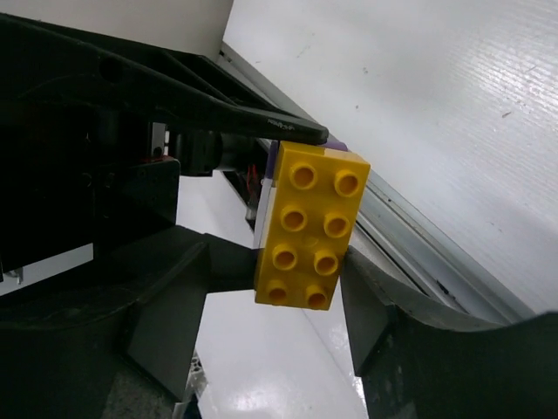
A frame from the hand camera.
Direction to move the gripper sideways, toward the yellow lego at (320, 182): right.
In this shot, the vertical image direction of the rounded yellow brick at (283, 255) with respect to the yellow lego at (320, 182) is down.
